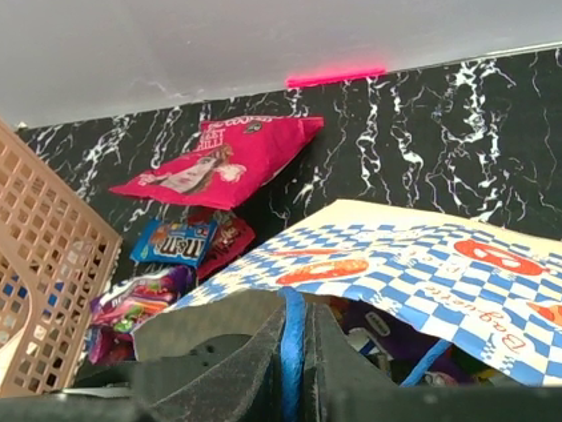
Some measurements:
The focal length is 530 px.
The estimated depth of pixel (506, 39) from the camera is 0.716 metres.
The distance between the camera and pixel (216, 370) comes out to 0.094 metres.
Along the camera's viewing axis, pixel (445, 53) is 0.749 metres out.
In this image, the depth of pixel (159, 380) is roughly 0.199 metres.
